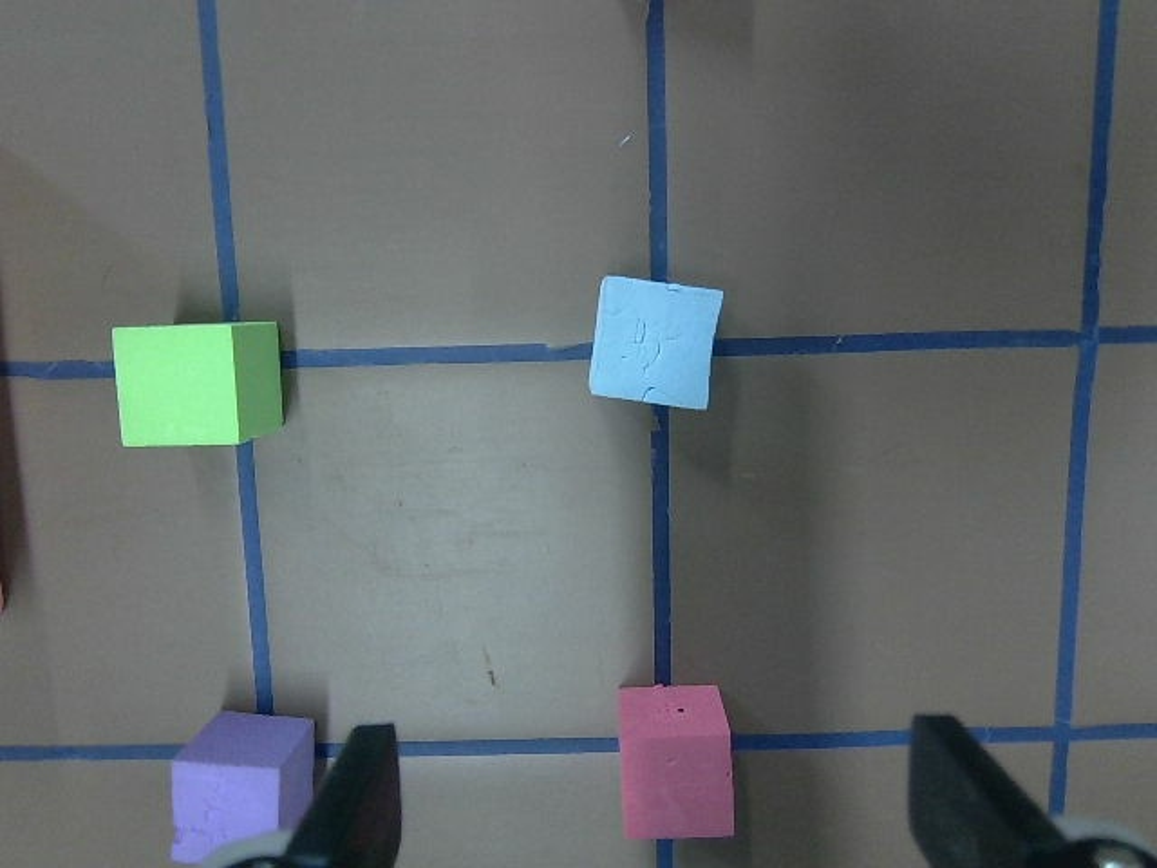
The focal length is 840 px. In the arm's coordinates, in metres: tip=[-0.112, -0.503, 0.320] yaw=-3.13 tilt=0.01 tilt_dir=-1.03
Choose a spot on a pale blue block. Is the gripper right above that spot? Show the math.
Pale blue block: at (653, 326)
Spot straight below the gripper: (613, 479)
Error right in the image ≈ 0.020 m
Error up in the image ≈ 0.086 m
Image right, in the arm's axes = (cos(yaw), sin(yaw)) = (cos(-3.13), sin(-3.13)) = (-1.000, -0.012)
Image up, in the arm's axes = (-sin(yaw), cos(yaw)) = (0.012, -1.000)
Move = error right × image right + error up × image up = 0.020 × (-1.000, -0.012) + 0.086 × (0.012, -1.000) = (-0.019, -0.086) m
New position = tip + move = (-0.112, -0.503) + (-0.019, -0.086) = (-0.131, -0.589) m
Distance to move = √((-0.019)² + (-0.086)²) = 0.088 m
Lined up (within 0.02 m)? 0.088 ≥ 0.02, so no
